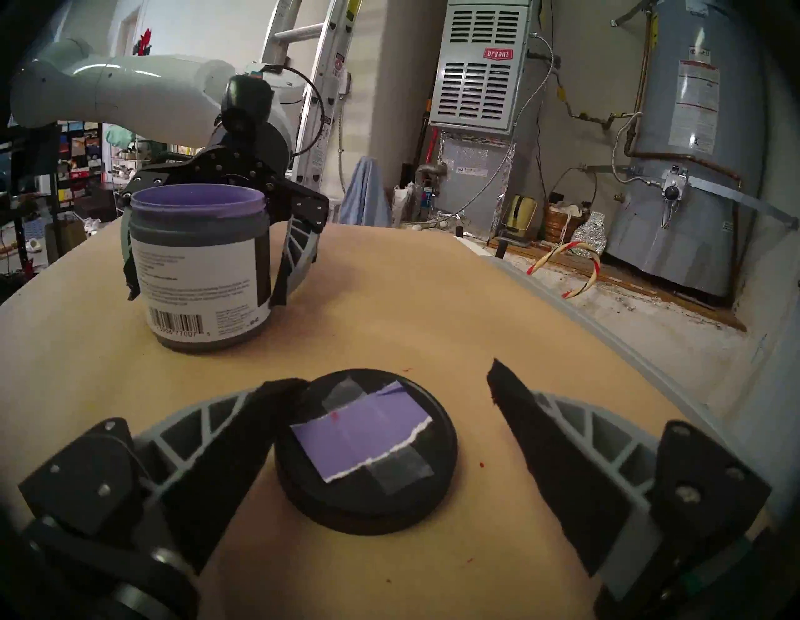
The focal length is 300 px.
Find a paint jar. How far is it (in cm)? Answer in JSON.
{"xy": [198, 235], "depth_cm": 12.9}
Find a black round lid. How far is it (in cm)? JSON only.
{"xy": [351, 504], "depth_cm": 9.1}
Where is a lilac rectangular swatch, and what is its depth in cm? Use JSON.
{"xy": [351, 437], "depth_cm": 11.3}
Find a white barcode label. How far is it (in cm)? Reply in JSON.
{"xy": [190, 323], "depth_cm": 14.4}
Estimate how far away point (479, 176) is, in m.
1.38
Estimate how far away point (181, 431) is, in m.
0.07
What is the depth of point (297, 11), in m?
1.17
